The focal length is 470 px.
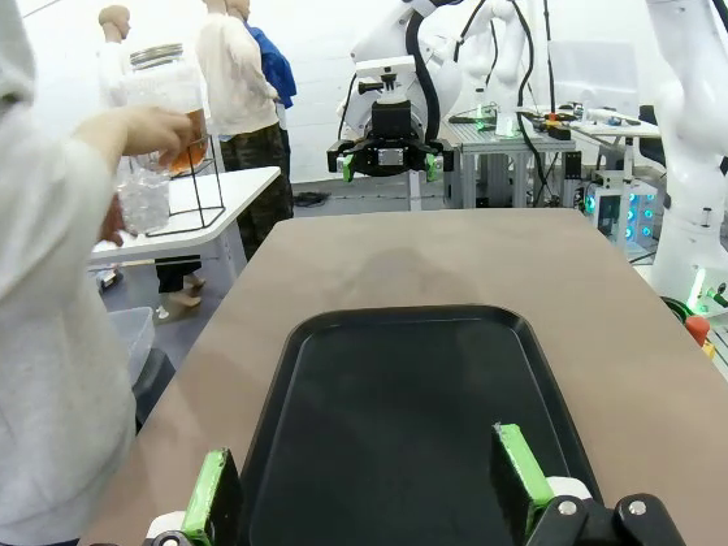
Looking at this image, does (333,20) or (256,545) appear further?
(333,20)

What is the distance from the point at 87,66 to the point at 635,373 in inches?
168.02

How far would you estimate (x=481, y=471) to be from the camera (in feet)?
1.104

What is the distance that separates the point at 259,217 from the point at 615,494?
2.144 m

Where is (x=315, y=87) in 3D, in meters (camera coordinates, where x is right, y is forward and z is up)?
(-0.386, 3.532, 1.479)

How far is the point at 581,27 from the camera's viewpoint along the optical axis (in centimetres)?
299.1

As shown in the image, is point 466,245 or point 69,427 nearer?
point 69,427

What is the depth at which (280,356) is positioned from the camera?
1.552ft

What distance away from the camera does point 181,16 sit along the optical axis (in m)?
3.158

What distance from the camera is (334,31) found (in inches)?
130.59

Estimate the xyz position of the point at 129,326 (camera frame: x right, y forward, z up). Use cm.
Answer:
(-74.3, 135.0, -15.8)

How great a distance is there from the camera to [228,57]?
1.951 meters

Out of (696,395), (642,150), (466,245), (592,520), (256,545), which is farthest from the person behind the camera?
(642,150)

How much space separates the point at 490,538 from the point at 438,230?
568 mm

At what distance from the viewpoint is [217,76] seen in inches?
78.29

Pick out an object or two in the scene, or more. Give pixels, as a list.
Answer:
- cup [143,202]

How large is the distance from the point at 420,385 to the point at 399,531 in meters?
0.165

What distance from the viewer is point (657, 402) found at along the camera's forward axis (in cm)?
37.7
